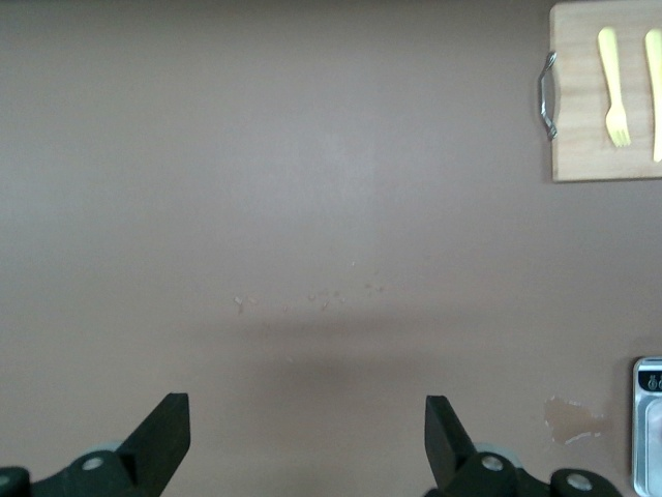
the spot at <533, 436> camera range:
23.1 in
dist the spot at <619, 113> to the spot at <637, 218>:
5.9 in
the spot at <533, 35> camera distance:
21.6 in
the spot at <127, 176> depth:
22.7 in
the spot at <168, 35> z-depth:
22.1 in
